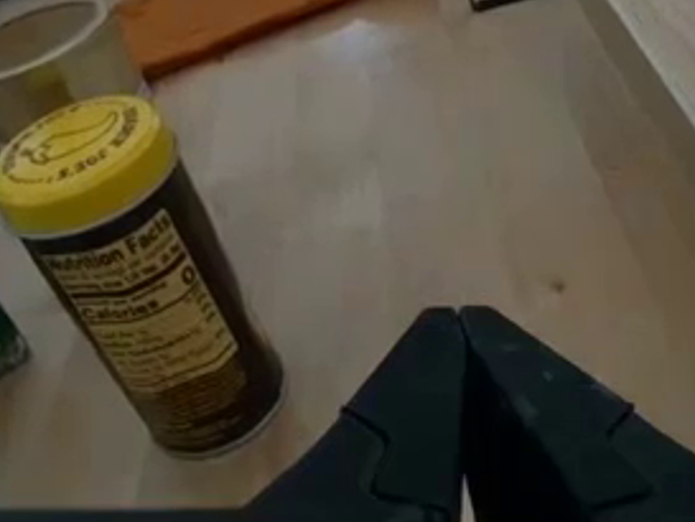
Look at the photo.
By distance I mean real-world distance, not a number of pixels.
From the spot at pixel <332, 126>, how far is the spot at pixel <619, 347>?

The distance is about 19.7 centimetres.

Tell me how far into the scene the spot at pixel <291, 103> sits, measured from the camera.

43.3 centimetres or so.

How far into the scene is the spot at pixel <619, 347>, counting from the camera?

Depth: 25.7 centimetres.

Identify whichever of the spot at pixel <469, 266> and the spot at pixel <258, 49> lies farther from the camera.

The spot at pixel <258, 49> sits farther back.

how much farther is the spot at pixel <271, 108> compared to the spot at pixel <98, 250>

Depth difference is 21.5 centimetres.

